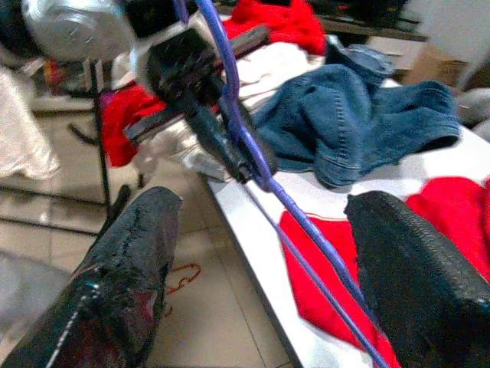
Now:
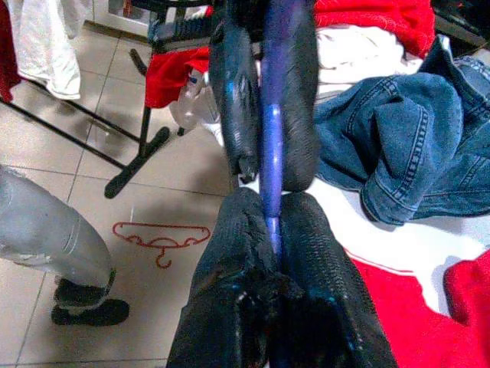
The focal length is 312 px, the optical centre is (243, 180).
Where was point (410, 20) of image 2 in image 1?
[302, 30]
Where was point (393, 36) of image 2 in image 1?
[295, 45]
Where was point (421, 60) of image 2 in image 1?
[323, 57]
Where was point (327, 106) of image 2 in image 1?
[262, 112]
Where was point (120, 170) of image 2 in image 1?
[94, 238]
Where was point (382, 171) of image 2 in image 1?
[321, 146]
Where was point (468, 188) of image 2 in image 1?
[390, 139]
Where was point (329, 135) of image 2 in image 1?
[273, 133]
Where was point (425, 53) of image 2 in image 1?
[323, 51]
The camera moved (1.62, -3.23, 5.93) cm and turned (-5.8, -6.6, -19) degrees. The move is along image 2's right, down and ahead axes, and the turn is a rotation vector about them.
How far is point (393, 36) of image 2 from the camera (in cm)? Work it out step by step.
Same point in image 1: (295, 45)
Lens distortion: small
With the camera's turn undone = (295, 45) rotated by (5.8, 6.6, 19) degrees = (386, 34)
Parallax in x = 386 - 393 = -7 px, too small to triangulate
Depth by eye ≈ 43.0 cm
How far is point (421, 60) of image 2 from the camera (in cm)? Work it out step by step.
Same point in image 1: (323, 57)
Lens distortion: small
With the camera's turn undone = (323, 57) rotated by (5.8, 6.6, 19) degrees = (412, 55)
Parallax in x = 412 - 421 = -9 px, too small to triangulate
Depth by eye ≈ 48.0 cm
